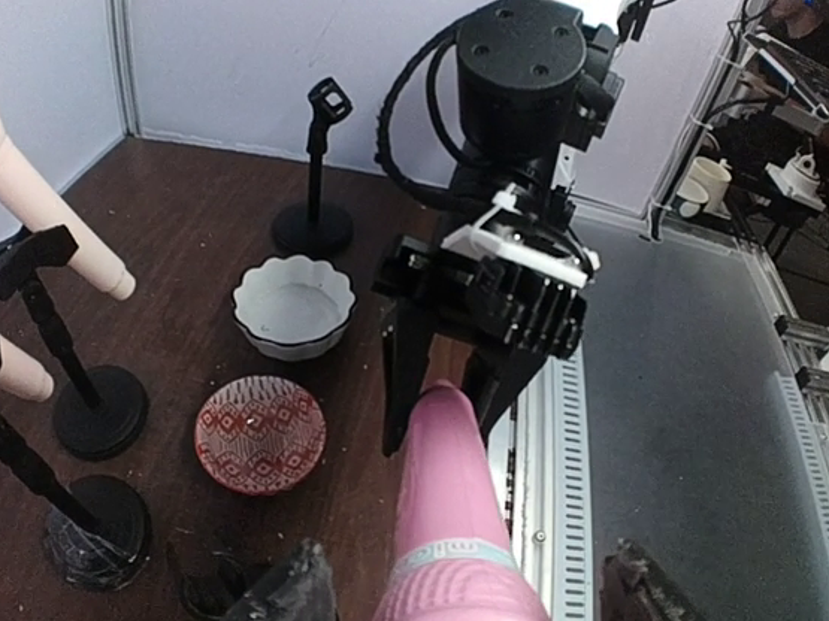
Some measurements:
From the image, the width of the white scalloped bowl is estimated at 13 cm.
Of the red dish and the white scalloped bowl, the one sitting further away is the white scalloped bowl.
Relative to the camera, the pink microphone at (47, 206) sits at a depth of 26 cm.
